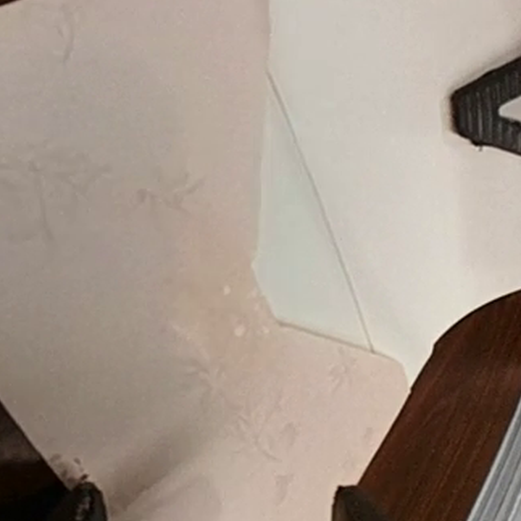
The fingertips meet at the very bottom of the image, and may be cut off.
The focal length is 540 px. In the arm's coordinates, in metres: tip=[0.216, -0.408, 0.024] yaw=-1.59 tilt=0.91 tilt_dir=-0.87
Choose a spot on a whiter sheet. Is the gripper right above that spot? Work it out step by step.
Whiter sheet: pixel (389, 20)
Spot straight below the gripper: (157, 487)
Gap right in the image ≈ 0.072 m
Gap up in the image ≈ 0.125 m
Image right, in the arm's axes = (cos(yaw), sin(yaw)) = (cos(-1.59), sin(-1.59)) = (-0.019, -1.000)
Image up, in the arm's axes = (-sin(yaw), cos(yaw)) = (1.000, -0.019)
Move = gap right × image right + gap up × image up = 0.072 × (-0.019, -1.000) + 0.125 × (1.000, -0.019) = (0.124, -0.074) m
Goal = tip + move = (0.216, -0.408) + (0.124, -0.074) = (0.340, -0.482) m
Length of the move = √(0.124² + (-0.074)²) = 0.144 m
Lined up (within 0.02 m)? 0.144 ≥ 0.02, so no
